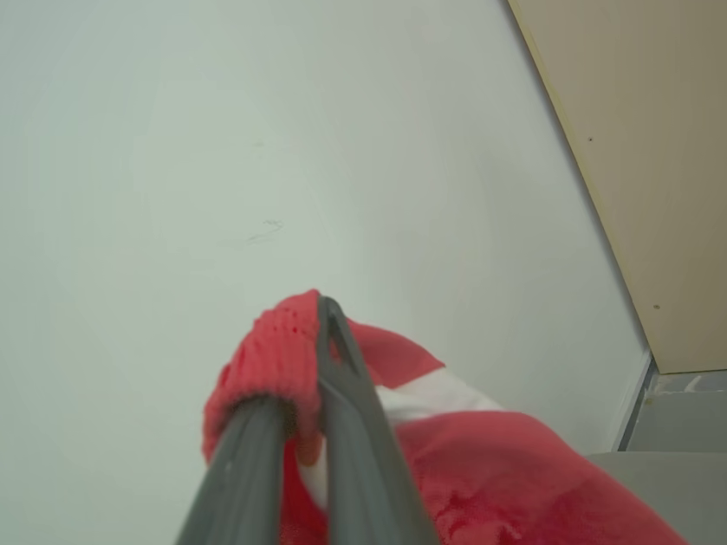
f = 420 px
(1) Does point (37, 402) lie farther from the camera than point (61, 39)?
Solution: No
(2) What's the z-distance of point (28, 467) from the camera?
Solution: 302 mm
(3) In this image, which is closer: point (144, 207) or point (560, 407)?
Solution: Point (144, 207)
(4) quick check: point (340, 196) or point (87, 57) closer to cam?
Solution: Point (87, 57)
